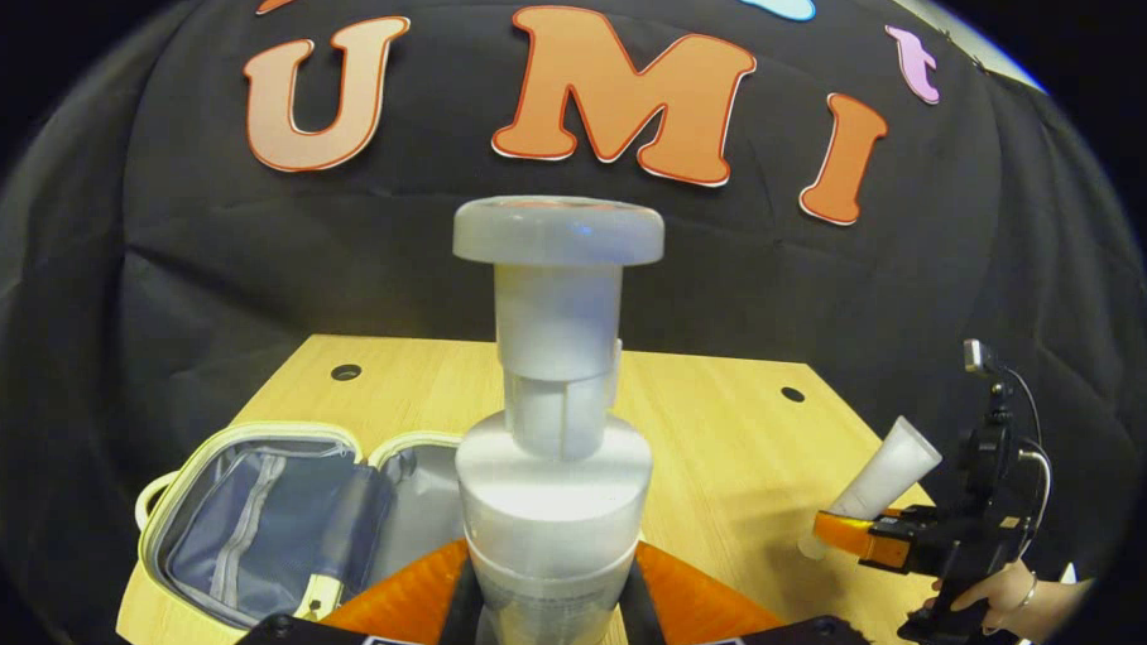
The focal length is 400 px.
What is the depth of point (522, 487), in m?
0.09
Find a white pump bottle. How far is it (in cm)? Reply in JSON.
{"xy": [556, 461], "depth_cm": 8.9}
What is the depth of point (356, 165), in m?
0.51
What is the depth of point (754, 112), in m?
0.46
